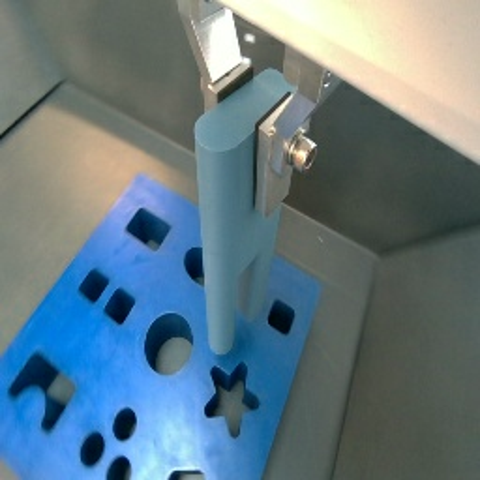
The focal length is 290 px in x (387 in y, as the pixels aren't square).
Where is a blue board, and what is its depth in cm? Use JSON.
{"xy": [135, 287], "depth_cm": 28.7}
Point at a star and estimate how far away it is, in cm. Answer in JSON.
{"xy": [231, 398], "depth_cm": 29.1}
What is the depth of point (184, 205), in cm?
33.1
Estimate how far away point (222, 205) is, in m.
0.130
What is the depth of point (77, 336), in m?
0.264
